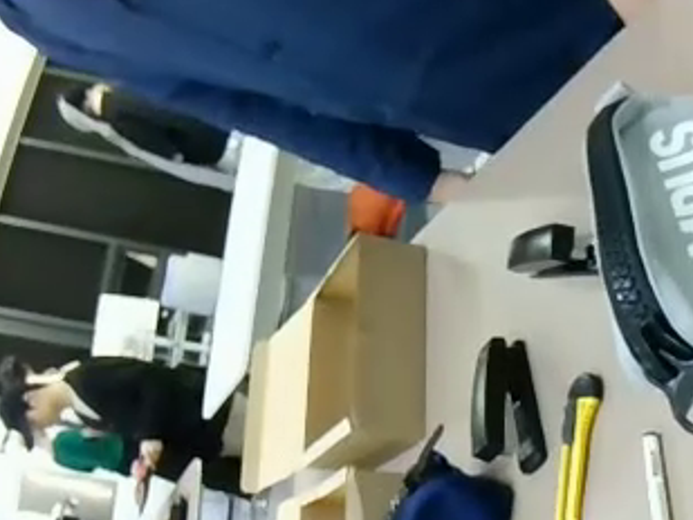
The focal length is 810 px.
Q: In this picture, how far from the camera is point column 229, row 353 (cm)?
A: Roughly 237.3 cm.
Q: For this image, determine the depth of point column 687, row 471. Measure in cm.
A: 46.5 cm from the camera.
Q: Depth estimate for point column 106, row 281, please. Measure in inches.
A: Maybe 268.3 in.
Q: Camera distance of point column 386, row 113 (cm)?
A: Point column 386, row 113 sits about 86.0 cm away.
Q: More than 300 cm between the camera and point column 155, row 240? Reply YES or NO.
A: YES
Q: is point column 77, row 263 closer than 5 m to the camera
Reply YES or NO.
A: NO
